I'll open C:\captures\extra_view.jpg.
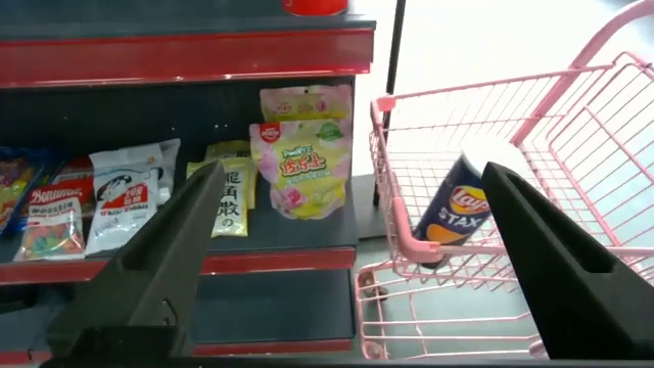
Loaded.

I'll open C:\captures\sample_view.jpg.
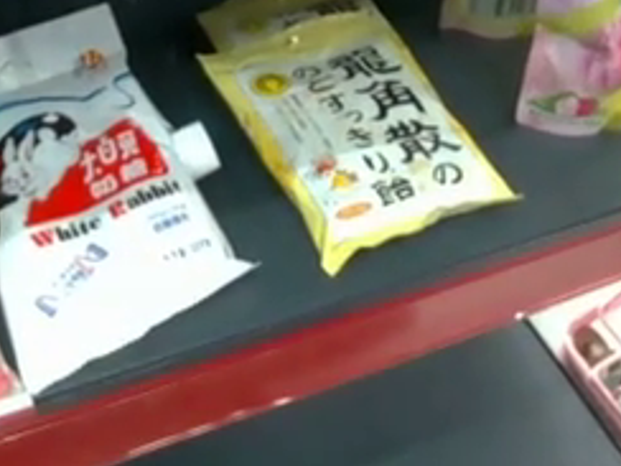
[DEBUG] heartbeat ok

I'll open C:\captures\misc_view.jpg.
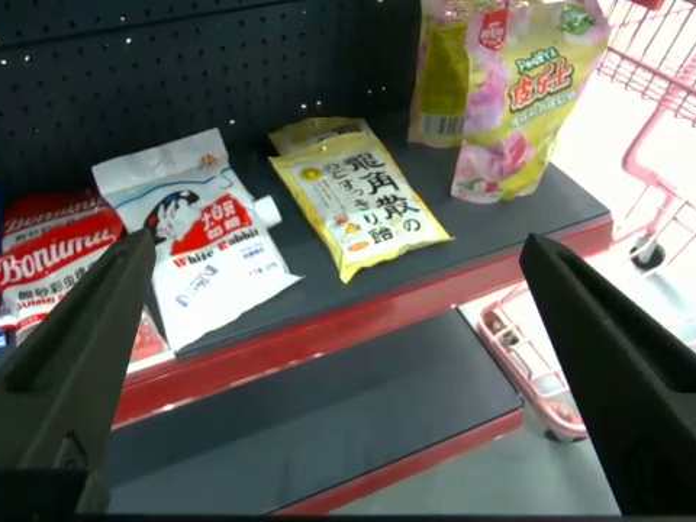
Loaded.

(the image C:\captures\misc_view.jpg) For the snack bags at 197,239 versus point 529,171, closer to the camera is the snack bags at 197,239.
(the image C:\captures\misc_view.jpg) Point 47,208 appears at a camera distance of 0.504m.
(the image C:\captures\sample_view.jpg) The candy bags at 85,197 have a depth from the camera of 0.455m.
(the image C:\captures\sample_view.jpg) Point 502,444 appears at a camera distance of 0.833m.
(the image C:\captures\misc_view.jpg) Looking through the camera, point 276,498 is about 0.687m away.
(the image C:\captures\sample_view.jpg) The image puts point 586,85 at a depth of 0.542m.
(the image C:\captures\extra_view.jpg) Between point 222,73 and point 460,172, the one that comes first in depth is point 222,73.
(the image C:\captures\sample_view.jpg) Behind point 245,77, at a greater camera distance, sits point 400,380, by 0.325m.
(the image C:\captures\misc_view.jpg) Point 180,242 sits 0.440m from the camera.
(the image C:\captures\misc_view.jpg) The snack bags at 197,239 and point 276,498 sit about 0.443m from each other.
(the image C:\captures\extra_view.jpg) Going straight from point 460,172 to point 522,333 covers 0.934m.
